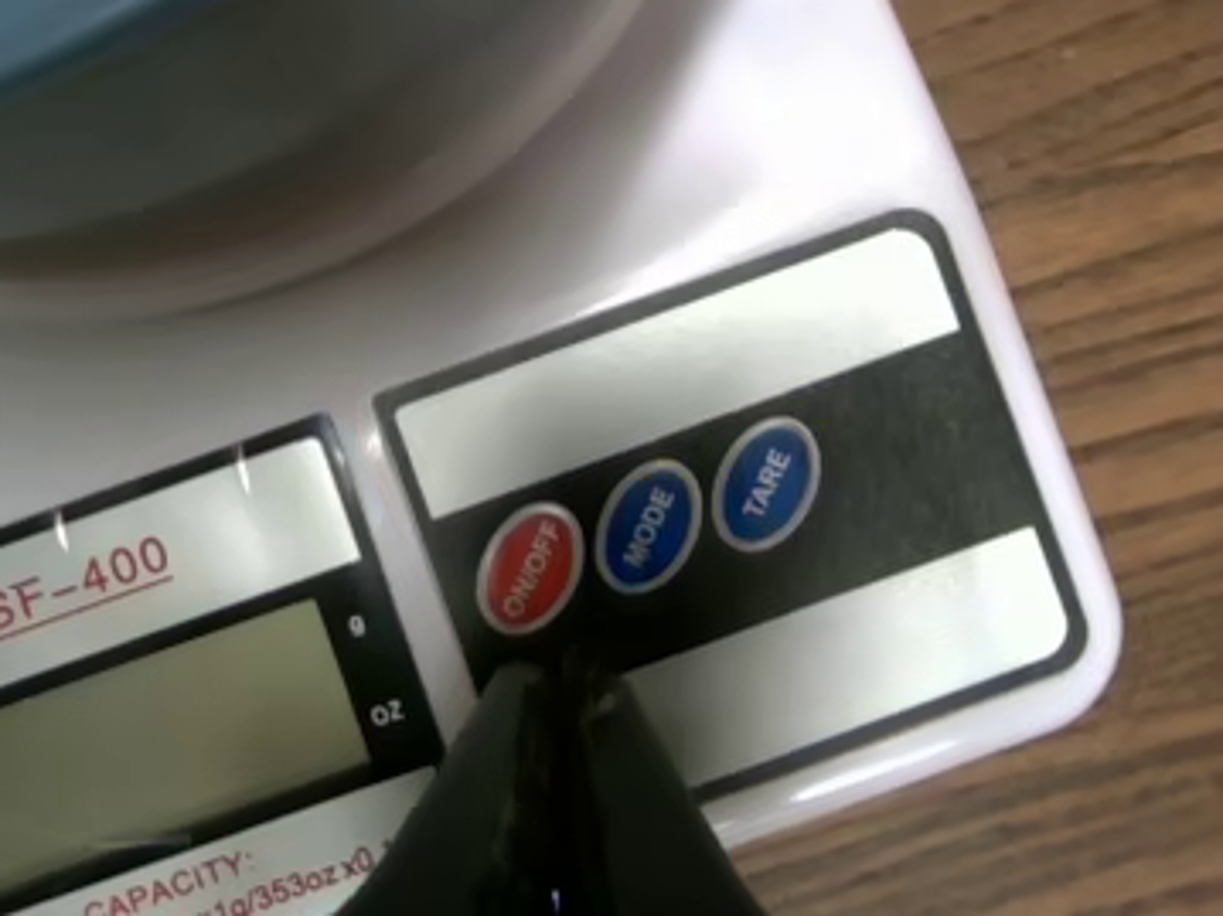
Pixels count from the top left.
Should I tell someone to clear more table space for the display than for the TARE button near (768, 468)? yes
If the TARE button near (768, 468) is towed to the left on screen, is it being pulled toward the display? yes
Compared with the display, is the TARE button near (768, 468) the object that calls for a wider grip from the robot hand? no
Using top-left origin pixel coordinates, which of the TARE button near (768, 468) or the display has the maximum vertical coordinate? the display
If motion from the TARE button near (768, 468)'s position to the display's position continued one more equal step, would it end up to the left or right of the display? left
